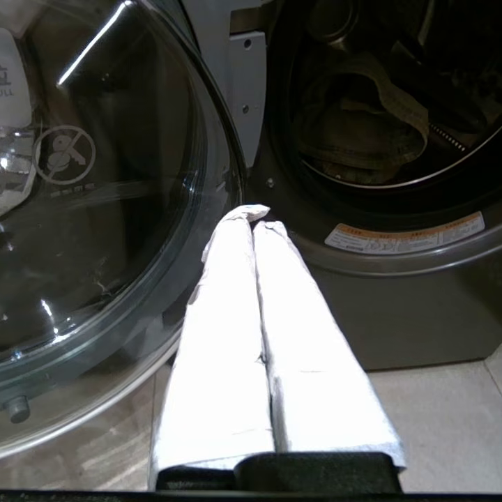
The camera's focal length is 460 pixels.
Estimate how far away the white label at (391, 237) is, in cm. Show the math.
True size ~ 23.9 cm
Endpoints: (325, 243), (484, 229)
Size in the image = sqrt((484 - 325)**2 + (243 - 229)**2) = 160 px
Depth = focal length * true size / size in the image = 460 * 23.9 / 160 = 68.7 cm
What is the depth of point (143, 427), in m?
0.82
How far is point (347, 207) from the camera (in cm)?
65.1
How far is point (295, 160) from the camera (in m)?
0.59
